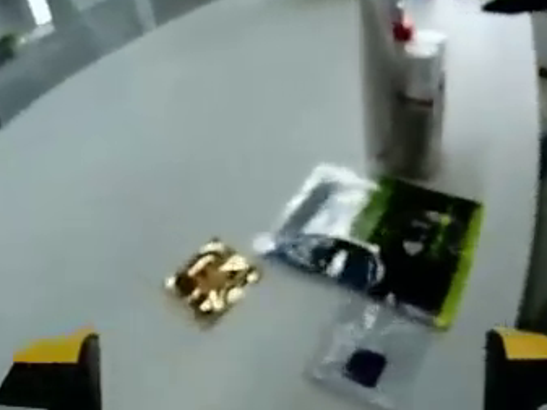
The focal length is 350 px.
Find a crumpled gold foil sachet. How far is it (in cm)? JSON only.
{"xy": [213, 279], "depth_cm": 26.3}
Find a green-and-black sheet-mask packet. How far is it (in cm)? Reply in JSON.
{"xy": [426, 250], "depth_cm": 23.9}
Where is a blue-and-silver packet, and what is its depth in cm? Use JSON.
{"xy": [325, 232], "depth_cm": 27.3}
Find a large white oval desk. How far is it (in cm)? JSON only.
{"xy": [117, 164], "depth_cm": 42.4}
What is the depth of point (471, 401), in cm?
15.5
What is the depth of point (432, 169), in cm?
29.7
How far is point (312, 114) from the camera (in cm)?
41.3
